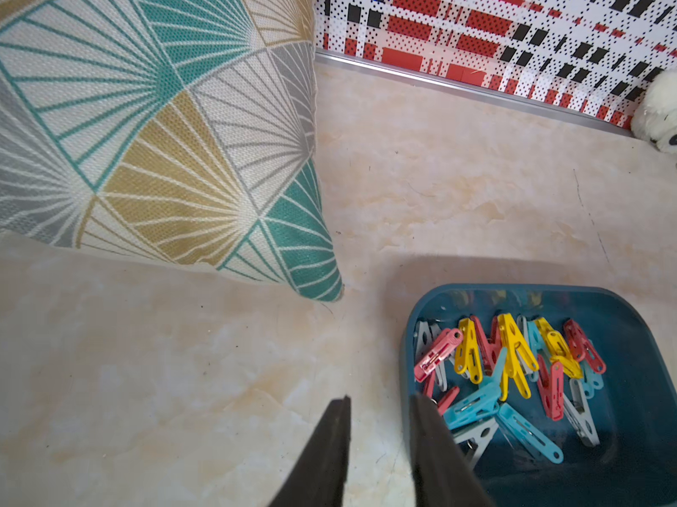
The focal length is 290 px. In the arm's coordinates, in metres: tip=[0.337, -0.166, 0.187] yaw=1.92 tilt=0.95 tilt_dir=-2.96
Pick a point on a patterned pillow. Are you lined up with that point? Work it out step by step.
Patterned pillow: pixel (141, 108)
Where the gripper would land, going straight down: (333, 405)
Error right in the image ≈ -0.122 m
Error up in the image ≈ 0.133 m
Image right, in the arm's axes = (cos(yaw), sin(yaw)) = (cos(1.92), sin(1.92)) = (-0.342, 0.940)
Image up, in the arm's axes = (-sin(yaw), cos(yaw)) = (-0.940, -0.342)
Move = error right × image right + error up × image up = -0.122 × (-0.342, 0.940) + 0.133 × (-0.940, -0.342) = (-0.083, -0.160) m
Target = tip + move = (0.337, -0.166) + (-0.083, -0.160) = (0.254, -0.326) m
Length of the move = √((-0.083)² + (-0.160)²) = 0.180 m
Lined up (within 0.02 m)? 0.180 ≥ 0.02, so no
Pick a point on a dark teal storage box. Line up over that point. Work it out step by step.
Dark teal storage box: pixel (640, 469)
Where the gripper would land, going straight down: (333, 405)
Error right in the image ≈ 0.280 m
Error up in the image ≈ -0.052 m
Image right, in the arm's axes = (cos(yaw), sin(yaw)) = (cos(1.92), sin(1.92)) = (-0.342, 0.940)
Image up, in the arm's axes = (-sin(yaw), cos(yaw)) = (-0.940, -0.342)
Move = error right × image right + error up × image up = 0.280 × (-0.342, 0.940) + (-0.052) × (-0.940, -0.342) = (-0.047, 0.281) m
Target = tip + move = (0.337, -0.166) + (-0.047, 0.281) = (0.290, 0.115) m
Length of the move = √((-0.047)² + 0.281²) = 0.285 m
Lined up before moving (within 0.02 m)? 0.285 ≥ 0.02, so no
